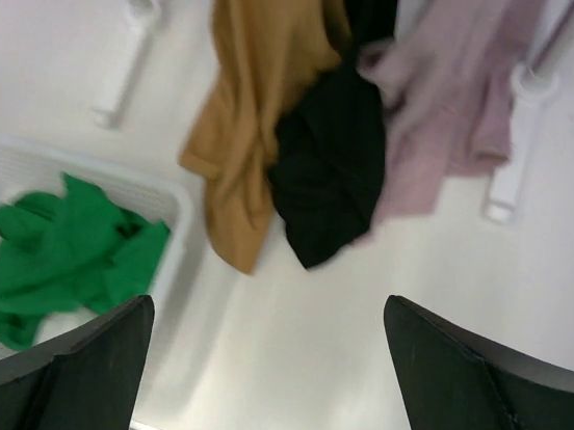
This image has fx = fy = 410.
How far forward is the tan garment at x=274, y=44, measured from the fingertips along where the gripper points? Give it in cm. 29.6
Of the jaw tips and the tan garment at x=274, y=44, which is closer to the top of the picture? The tan garment at x=274, y=44.
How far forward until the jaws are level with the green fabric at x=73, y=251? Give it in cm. 19.7
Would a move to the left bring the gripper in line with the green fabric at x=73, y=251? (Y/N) Y.
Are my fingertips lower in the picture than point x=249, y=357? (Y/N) N.
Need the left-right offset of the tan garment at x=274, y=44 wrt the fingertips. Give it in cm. 0.4 to the right
